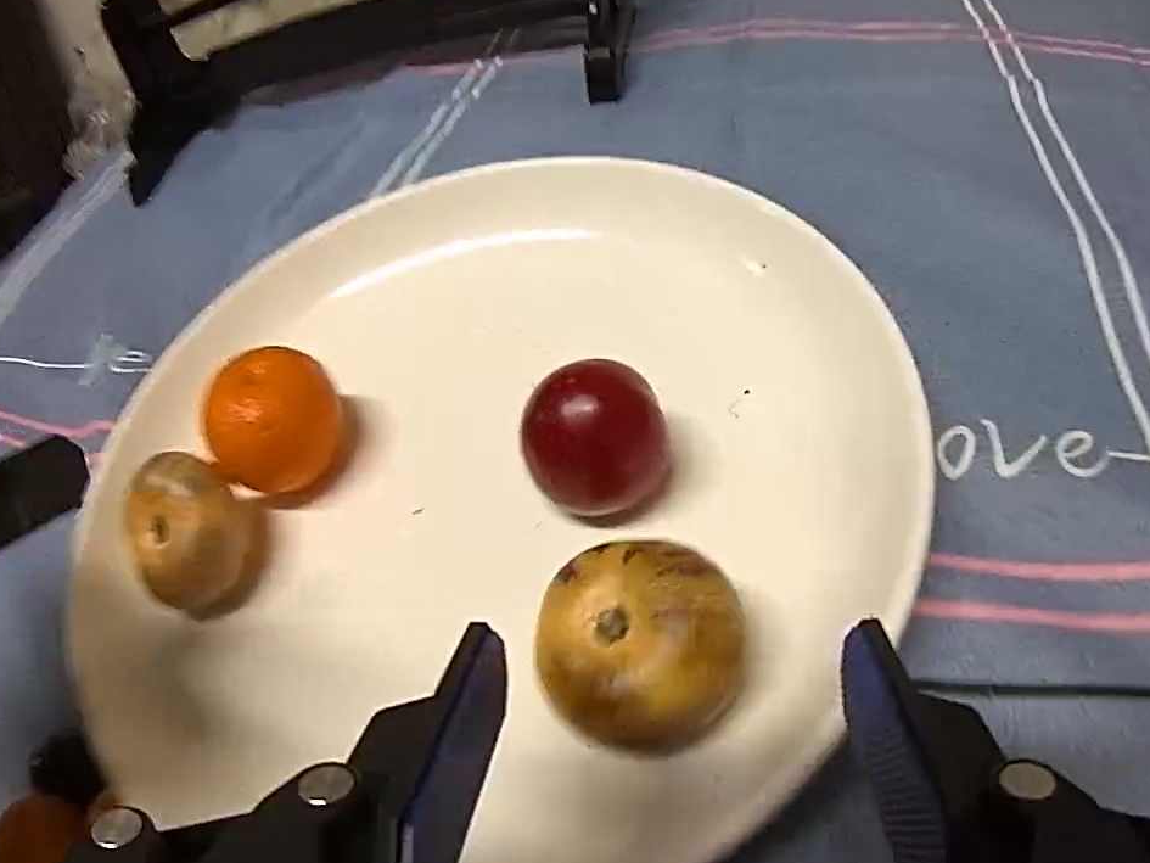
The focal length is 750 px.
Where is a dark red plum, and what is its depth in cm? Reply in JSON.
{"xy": [596, 436], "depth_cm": 17.5}
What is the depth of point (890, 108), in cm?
30.8
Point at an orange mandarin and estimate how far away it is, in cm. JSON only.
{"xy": [274, 418], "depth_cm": 19.2}
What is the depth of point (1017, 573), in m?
0.17
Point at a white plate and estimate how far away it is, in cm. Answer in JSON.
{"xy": [638, 236], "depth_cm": 24.9}
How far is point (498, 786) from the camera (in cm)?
15.7
